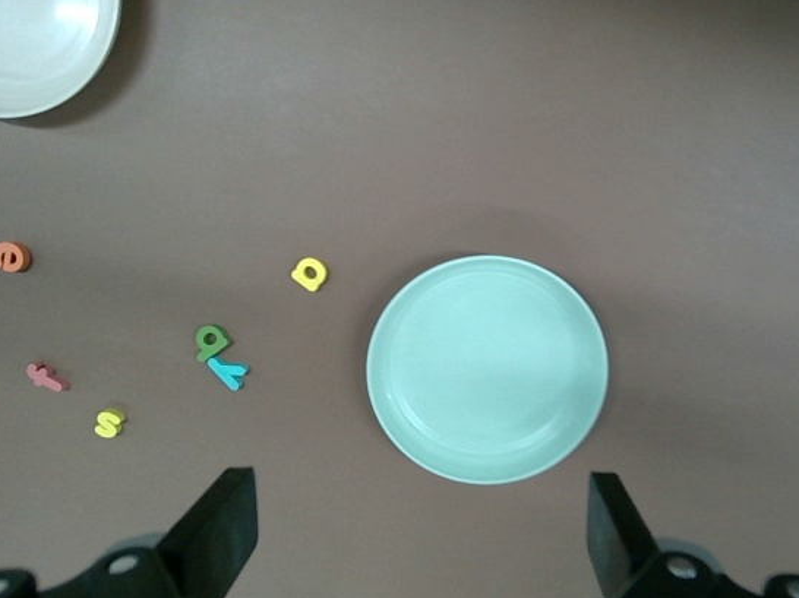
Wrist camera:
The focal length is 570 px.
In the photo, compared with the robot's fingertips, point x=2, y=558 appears lower.
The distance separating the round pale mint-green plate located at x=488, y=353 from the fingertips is 32.6 centimeters.
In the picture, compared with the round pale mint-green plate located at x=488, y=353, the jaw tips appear lower.
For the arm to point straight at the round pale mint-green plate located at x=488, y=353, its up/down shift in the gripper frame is 4.2 centimeters down.
